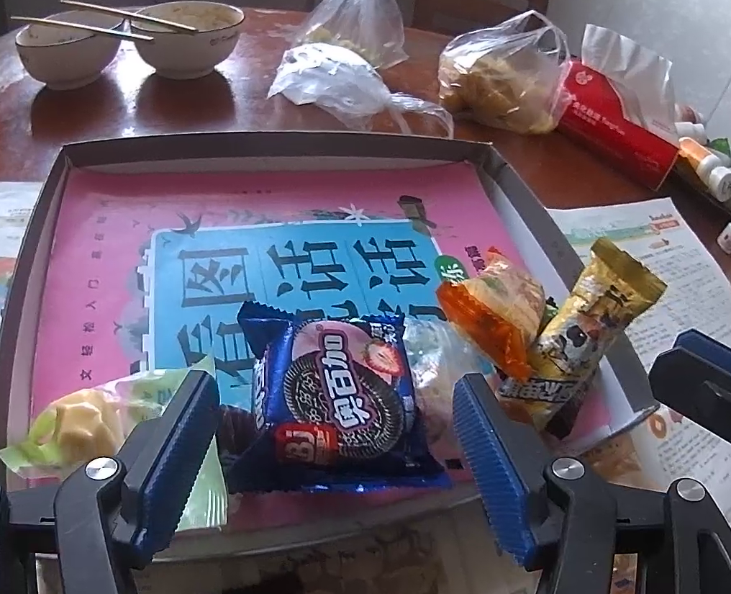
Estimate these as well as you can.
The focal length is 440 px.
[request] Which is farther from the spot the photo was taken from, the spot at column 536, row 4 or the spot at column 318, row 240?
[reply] spot at column 536, row 4
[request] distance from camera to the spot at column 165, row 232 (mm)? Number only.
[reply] 229
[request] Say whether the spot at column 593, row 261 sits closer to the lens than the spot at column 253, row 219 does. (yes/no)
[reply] yes
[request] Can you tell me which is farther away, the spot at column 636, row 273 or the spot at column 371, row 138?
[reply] spot at column 371, row 138
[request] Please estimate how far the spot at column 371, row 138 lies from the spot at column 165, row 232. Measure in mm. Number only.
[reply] 150
